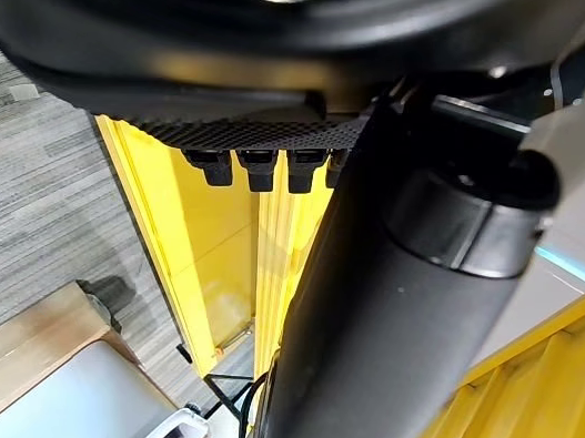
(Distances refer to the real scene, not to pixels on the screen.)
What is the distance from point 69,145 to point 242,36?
81.5 cm

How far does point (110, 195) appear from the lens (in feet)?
2.727

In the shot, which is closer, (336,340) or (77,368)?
(336,340)

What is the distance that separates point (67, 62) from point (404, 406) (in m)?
0.083

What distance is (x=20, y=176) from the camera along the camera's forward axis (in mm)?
666

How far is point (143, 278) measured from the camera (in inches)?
43.59

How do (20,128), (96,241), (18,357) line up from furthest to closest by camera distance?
(96,241)
(18,357)
(20,128)

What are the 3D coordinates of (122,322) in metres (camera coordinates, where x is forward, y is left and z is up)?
(1.150, 0.586, -0.356)

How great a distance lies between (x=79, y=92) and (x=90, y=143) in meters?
0.803

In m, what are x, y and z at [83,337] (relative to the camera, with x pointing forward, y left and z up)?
(0.778, 0.488, -0.277)

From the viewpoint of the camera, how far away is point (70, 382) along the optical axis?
0.734m

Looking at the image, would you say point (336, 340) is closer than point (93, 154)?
Yes

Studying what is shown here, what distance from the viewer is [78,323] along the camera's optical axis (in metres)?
0.799

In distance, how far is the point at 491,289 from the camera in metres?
0.053

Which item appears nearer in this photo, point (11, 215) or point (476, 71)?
point (476, 71)

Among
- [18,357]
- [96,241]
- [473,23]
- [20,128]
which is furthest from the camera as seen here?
[96,241]

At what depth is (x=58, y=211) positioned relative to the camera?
756 millimetres

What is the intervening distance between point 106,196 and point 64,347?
359 mm

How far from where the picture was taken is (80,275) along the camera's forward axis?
2.944 feet

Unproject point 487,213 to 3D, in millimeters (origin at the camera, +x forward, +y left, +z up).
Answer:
(48, -27, 1)

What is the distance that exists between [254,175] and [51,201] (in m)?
0.780

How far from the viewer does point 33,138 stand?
64.6cm

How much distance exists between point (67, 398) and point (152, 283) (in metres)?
0.474
